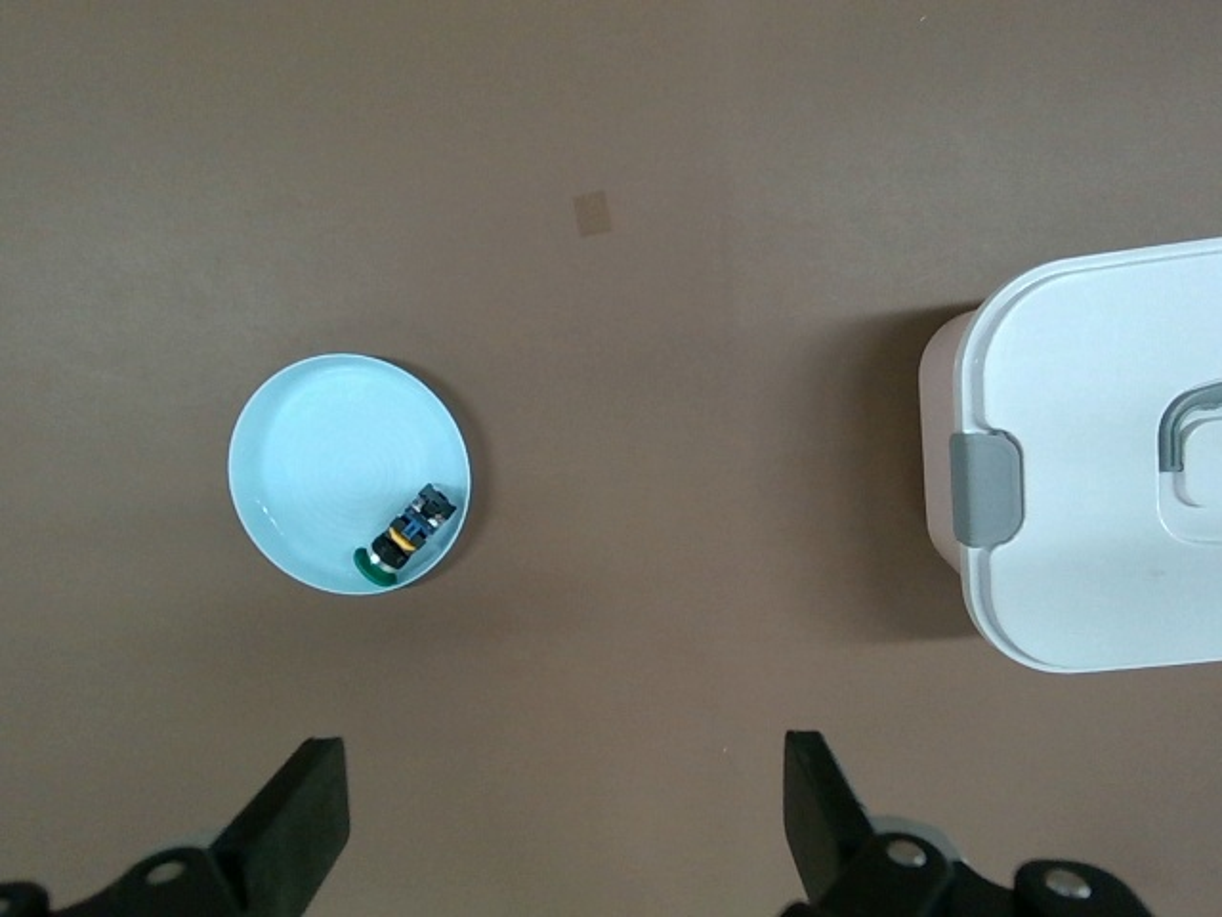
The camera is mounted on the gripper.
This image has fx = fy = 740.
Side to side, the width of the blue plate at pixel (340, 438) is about 19 cm.
